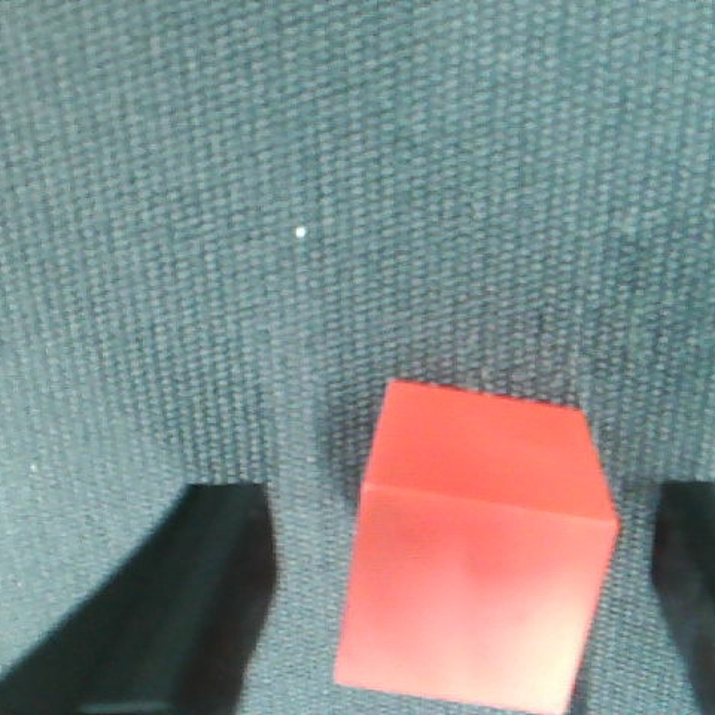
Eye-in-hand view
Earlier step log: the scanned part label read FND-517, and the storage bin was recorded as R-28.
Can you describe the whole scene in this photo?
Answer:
A red block rests on a blue-grey woven fabric surface. Dark, blurry gripper fingers come in from the lower left and right edges, one on each side of the block. A tiny white speck is also visible on the cloth.
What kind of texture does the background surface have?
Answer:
It has a ribbed, woven fabric texture.
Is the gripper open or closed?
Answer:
Open
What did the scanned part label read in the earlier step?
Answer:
FND-517
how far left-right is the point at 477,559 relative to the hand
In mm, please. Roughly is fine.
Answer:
Right by 3 mm
